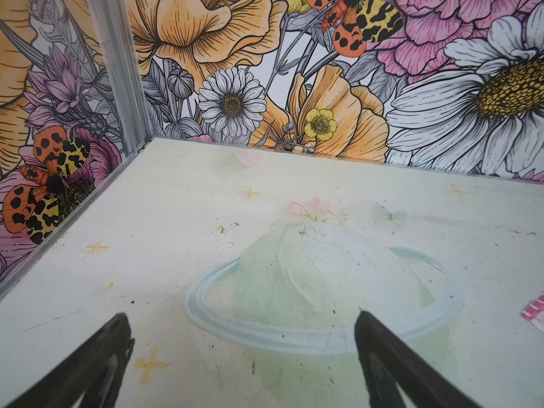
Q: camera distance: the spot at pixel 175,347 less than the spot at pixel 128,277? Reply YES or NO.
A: YES
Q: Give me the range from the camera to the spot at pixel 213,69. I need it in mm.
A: around 386 millimeters
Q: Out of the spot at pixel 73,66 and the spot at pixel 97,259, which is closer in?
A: the spot at pixel 97,259
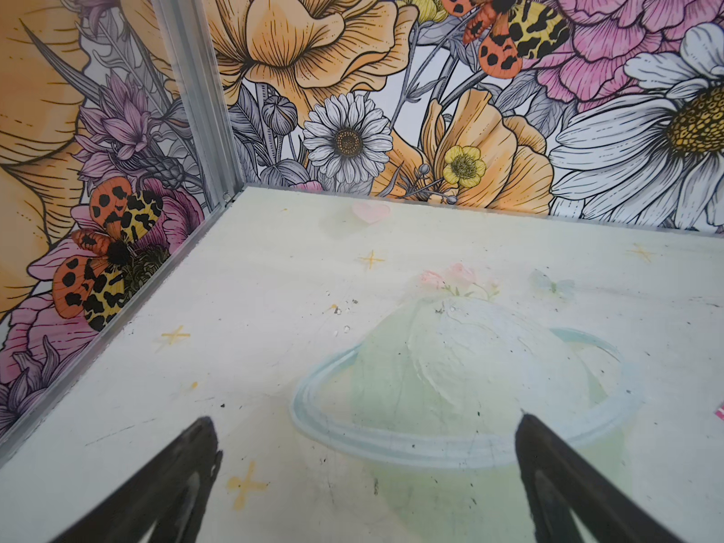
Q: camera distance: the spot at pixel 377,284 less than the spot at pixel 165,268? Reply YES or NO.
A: YES
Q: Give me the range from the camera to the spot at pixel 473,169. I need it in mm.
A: around 426 millimeters
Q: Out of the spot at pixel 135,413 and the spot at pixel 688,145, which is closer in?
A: the spot at pixel 135,413
